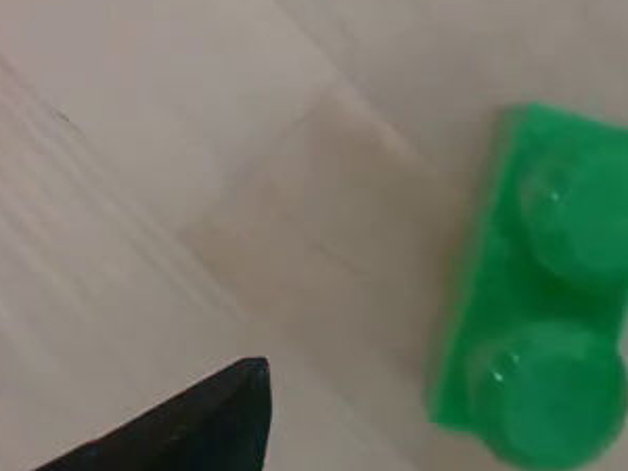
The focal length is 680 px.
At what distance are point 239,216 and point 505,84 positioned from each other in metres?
0.061

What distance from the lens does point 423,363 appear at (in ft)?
0.469

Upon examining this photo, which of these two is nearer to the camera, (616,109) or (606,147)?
(606,147)

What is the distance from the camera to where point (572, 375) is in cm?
10.3

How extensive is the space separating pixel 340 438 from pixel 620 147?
0.085 m

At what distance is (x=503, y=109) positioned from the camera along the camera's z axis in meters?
0.136

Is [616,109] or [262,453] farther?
[616,109]

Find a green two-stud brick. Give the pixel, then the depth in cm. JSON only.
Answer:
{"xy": [559, 289], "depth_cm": 11.0}

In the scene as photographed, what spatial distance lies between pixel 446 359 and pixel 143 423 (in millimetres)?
61

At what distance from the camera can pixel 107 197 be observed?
0.476 ft

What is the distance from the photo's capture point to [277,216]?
142 millimetres

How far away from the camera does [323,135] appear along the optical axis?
14.0 centimetres

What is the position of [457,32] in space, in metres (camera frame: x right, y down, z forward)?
(0.029, -0.041, 0.135)

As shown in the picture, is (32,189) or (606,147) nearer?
(606,147)

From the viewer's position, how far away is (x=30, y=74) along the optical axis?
5.65 inches

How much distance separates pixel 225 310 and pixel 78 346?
0.032m

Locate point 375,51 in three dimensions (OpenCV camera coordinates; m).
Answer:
(0.013, -0.037, 0.137)

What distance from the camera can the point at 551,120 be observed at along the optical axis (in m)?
0.117
